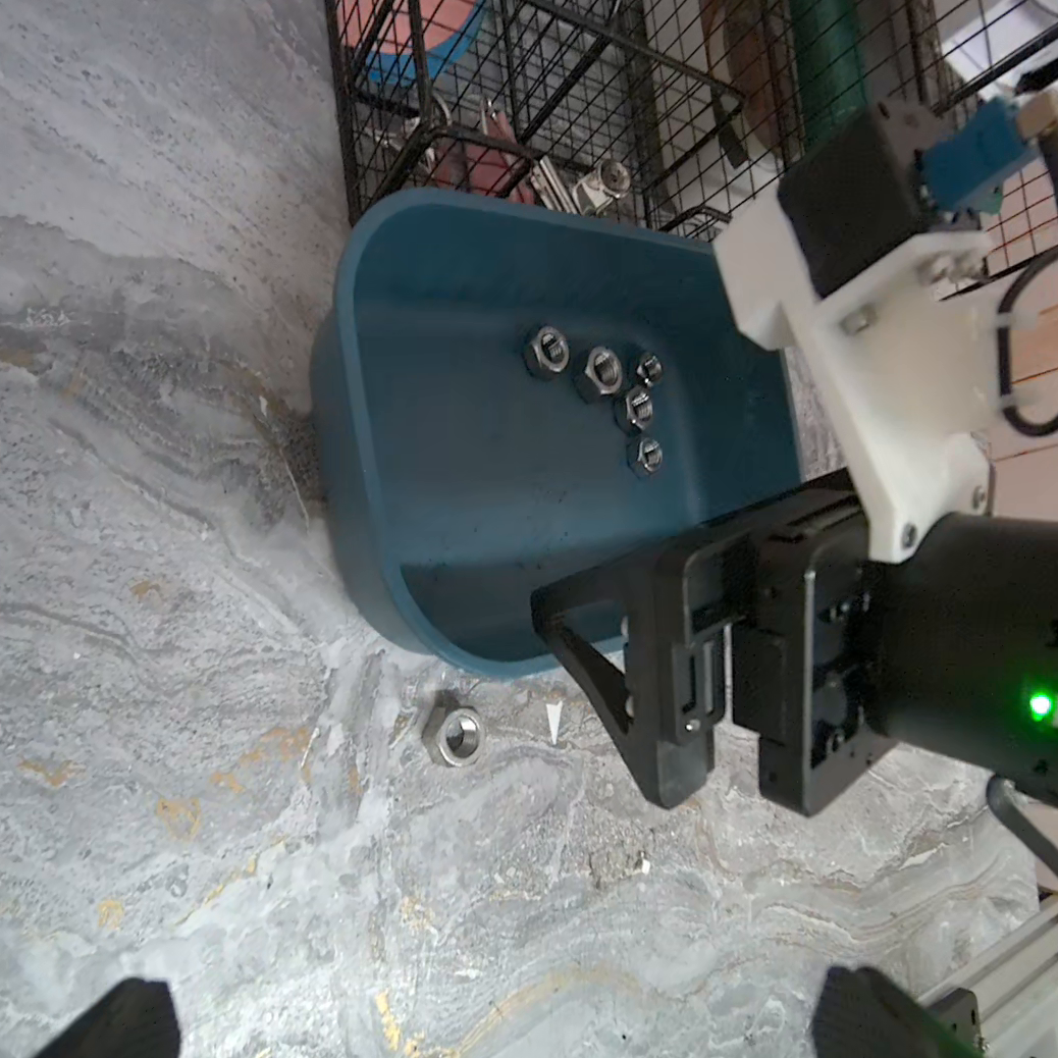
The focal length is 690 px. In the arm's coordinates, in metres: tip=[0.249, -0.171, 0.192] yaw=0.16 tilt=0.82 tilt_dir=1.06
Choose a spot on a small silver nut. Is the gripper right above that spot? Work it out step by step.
Small silver nut: pixel (545, 353)
Spot straight below the gripper: (217, 823)
Offset right in the image ≈ 0.138 m
Offset up in the image ≈ 0.197 m
Image right, in the arm's axes = (cos(yaw), sin(yaw)) = (cos(0.16), sin(0.16)) = (0.987, 0.159)
Image up, in the arm's axes = (-sin(yaw), cos(yaw)) = (-0.159, 0.987)
Move = offset right × image right + offset up × image up = 0.138 × (0.987, 0.159) + 0.197 × (-0.159, 0.987) = (0.105, 0.216) m
Goal = tip + move = (0.249, -0.171) + (0.105, 0.216) = (0.354, 0.045) m
Length of the move = √(0.105² + 0.216²) = 0.240 m
Lined up (within 0.02 m)? 0.240 ≥ 0.02, so no
